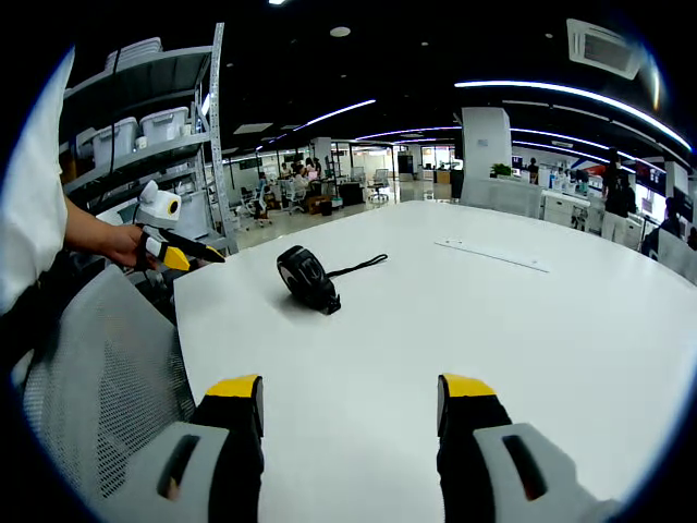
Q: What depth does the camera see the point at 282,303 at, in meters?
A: Approximately 0.362 meters.
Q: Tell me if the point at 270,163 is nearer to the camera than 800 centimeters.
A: yes
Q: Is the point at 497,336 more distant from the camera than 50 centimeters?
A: no
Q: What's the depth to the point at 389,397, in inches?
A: The point at 389,397 sits about 7.6 inches away.
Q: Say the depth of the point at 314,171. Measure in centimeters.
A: That's 483.8 centimeters.
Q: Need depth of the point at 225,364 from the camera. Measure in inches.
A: It's about 9.4 inches away.
